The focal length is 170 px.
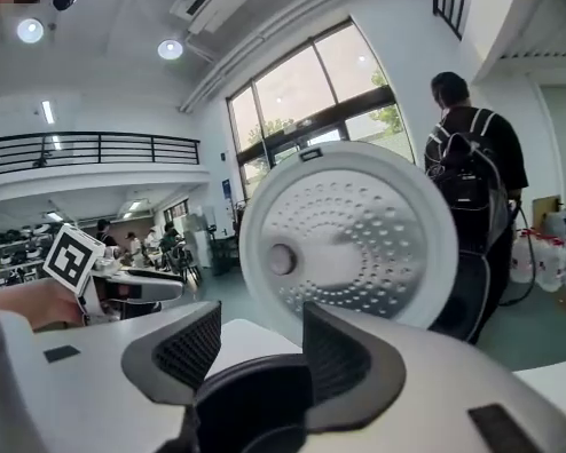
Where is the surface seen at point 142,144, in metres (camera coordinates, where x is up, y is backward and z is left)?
(2.022, -3.207, 3.396)

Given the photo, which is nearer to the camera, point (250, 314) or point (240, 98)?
point (250, 314)

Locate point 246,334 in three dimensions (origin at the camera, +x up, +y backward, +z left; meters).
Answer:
(-0.393, -0.565, 0.122)

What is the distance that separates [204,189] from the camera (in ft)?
15.15

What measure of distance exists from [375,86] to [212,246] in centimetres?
463.3

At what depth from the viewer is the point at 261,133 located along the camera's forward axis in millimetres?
3539

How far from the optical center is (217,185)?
4274mm

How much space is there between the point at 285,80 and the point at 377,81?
6.026ft

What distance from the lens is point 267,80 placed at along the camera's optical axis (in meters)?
3.22

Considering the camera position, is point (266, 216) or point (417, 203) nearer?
point (417, 203)

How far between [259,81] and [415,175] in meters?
4.67

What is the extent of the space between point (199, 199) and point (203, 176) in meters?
0.84

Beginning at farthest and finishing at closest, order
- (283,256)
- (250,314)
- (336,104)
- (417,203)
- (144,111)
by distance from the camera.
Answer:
(144,111) > (336,104) > (250,314) > (283,256) > (417,203)

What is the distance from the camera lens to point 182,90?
12.929ft

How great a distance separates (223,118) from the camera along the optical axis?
3833 mm

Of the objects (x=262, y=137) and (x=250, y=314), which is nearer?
(x=250, y=314)

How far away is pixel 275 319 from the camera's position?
0.772ft

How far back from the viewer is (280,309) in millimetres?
237

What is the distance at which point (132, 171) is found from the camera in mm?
2804

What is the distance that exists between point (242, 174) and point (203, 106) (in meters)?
2.56

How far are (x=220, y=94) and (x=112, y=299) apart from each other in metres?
5.21

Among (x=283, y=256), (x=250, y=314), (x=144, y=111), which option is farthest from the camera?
(x=144, y=111)

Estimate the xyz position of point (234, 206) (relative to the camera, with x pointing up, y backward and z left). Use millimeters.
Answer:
(467, -3909, 1126)
